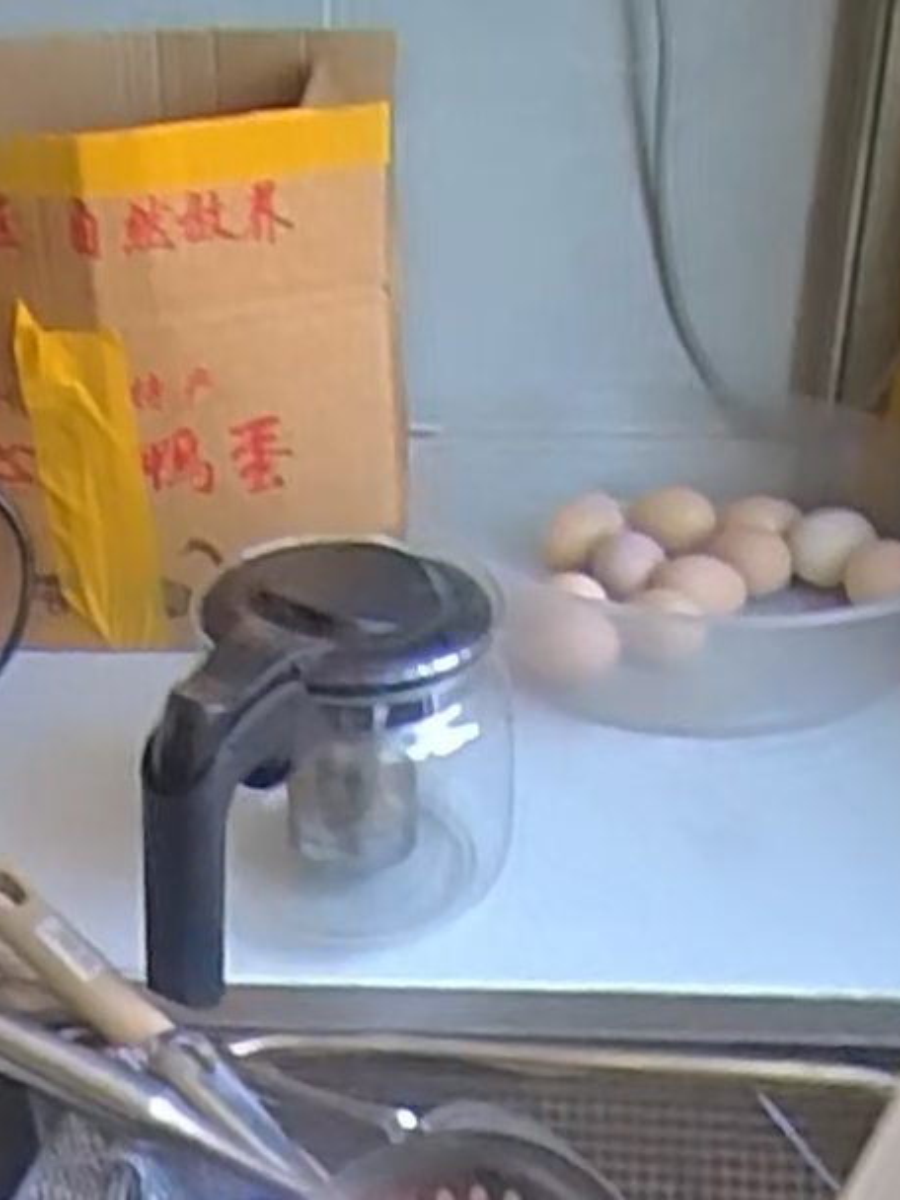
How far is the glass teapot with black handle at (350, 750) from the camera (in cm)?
58.5
